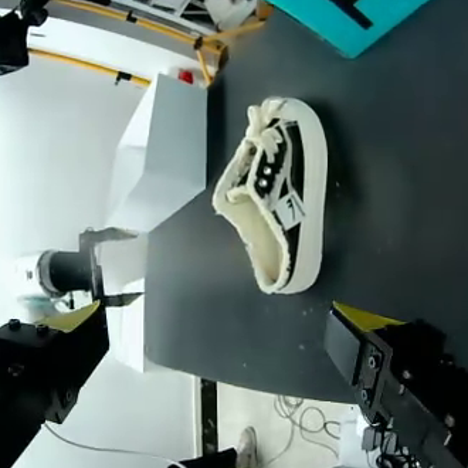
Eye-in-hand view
Question: the shoe how wide
Report lengths in cm. Answer in a sentence.
Answer: The physical width of the shoe comes out to 14.0 cm.

